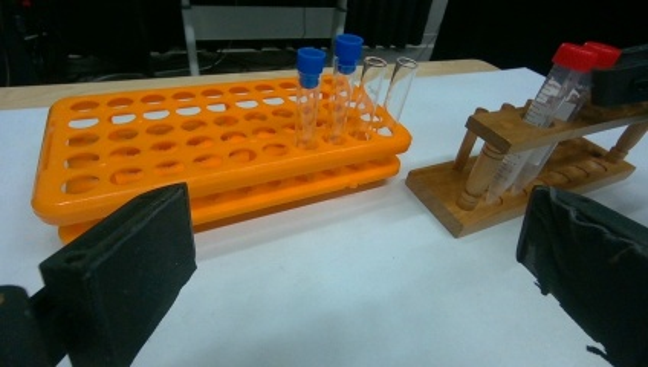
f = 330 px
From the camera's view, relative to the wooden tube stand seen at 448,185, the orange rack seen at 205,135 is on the left.
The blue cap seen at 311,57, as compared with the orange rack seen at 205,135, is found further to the right in the image.
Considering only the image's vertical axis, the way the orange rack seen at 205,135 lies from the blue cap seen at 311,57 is down.
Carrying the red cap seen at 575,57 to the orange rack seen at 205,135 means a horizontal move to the left in the frame.
